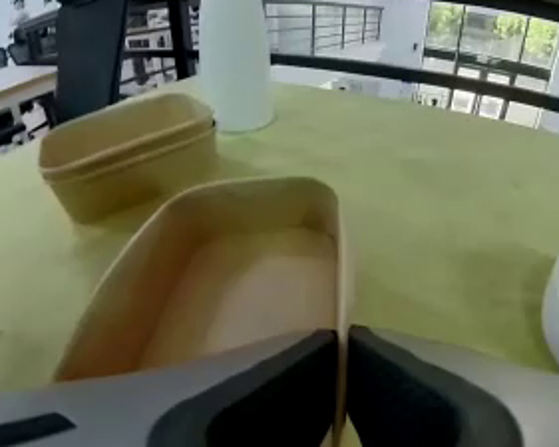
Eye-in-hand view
### I wonder if the office chair at (90, 6) is further away from the camera than the point at (337, 159). Answer yes or no.
Yes

### Find the depth of the point at (102, 318). Report lengths in centimetres.
16.0 cm or so.

### I need to know which of the point at (382, 175) and the point at (229, 285) is farther from the camera.
The point at (382, 175) lies farther out.

### More than 8.1 cm between the camera and the point at (251, 219)? Answer yes or no.
Yes

### If I'm looking through this camera, how far away is the point at (279, 146) in centimetres?
The depth is 34.5 cm.

### Determine whether the point at (520, 310) is located at a distance greater than 7 cm from the camera. Answer yes or no.
Yes

